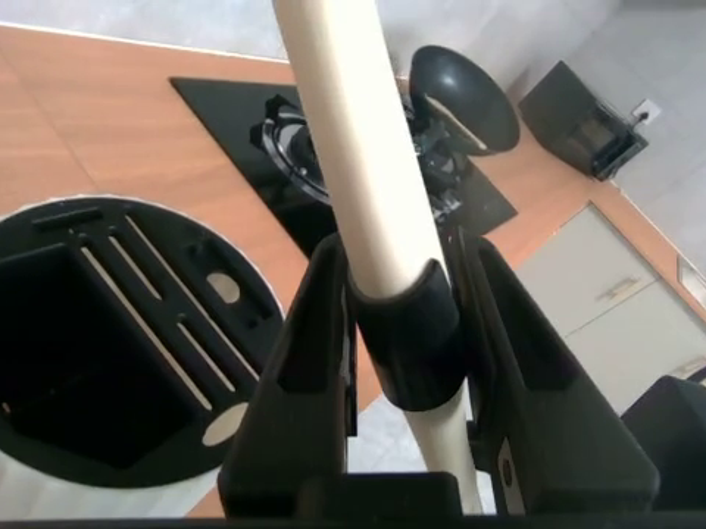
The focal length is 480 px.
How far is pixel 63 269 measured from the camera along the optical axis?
20.5 cm

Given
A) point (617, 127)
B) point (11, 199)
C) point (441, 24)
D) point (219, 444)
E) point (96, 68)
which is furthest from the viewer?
point (617, 127)

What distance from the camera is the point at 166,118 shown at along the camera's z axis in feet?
1.985

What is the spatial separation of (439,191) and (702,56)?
56.83 inches

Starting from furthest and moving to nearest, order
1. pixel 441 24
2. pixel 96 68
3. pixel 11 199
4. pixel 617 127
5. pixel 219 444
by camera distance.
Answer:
pixel 617 127 > pixel 441 24 > pixel 96 68 > pixel 11 199 > pixel 219 444

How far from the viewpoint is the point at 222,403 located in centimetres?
20.4

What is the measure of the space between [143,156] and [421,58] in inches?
22.56

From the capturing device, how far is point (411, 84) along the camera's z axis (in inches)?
33.49

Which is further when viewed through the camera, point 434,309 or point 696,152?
point 696,152

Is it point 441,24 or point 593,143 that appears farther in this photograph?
point 593,143

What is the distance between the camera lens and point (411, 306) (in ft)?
0.274

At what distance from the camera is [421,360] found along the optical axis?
8.9 cm

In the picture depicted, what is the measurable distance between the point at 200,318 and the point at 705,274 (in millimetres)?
2105

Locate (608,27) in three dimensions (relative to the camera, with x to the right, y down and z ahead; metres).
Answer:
(0.947, -0.883, 1.719)

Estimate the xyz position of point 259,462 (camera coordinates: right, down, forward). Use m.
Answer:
(-0.013, 0.027, 0.066)

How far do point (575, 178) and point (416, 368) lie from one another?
171.8 cm

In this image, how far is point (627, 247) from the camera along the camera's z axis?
1.619 metres

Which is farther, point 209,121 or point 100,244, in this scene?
point 209,121

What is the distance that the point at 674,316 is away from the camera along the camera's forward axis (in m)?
1.608

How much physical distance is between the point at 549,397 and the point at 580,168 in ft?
6.053

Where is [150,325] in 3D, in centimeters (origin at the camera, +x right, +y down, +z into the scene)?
(-8.6, 2.6, 20.5)

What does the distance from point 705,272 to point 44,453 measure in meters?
2.175

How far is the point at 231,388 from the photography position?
0.214 m
